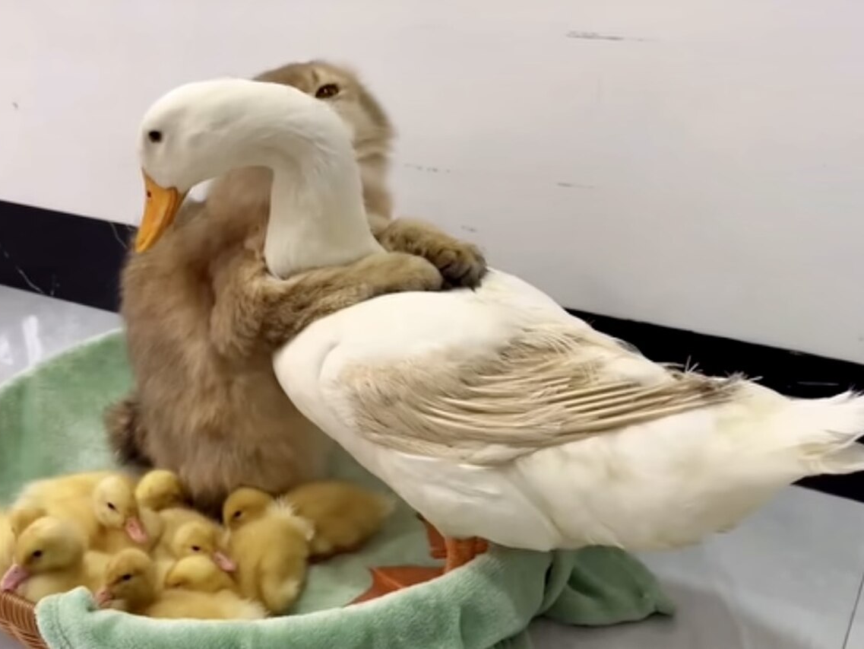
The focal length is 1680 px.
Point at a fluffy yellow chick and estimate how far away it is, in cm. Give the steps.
Pixel: (165, 603)
Edges: (104, 578), (264, 615)
Apparent size = √((264 − 104)² + (615 − 578)²) = 164 px
Physical size ≈ 10.0 cm
Distance from the camera = focal length × physical size ÷ apparent size = 1680 × 10.0 ÷ 164 = 102.4 cm
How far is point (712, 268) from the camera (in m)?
1.18
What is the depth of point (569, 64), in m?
1.16
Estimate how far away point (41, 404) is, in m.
1.25
